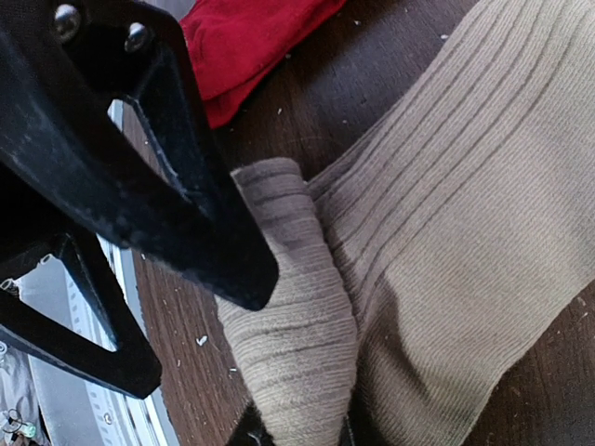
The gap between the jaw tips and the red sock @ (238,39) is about 132 millimetres.
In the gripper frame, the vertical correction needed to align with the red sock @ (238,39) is 110 millimetres up.
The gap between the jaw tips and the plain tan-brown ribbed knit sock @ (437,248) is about 60 millimetres.
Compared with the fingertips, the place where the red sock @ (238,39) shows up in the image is higher.
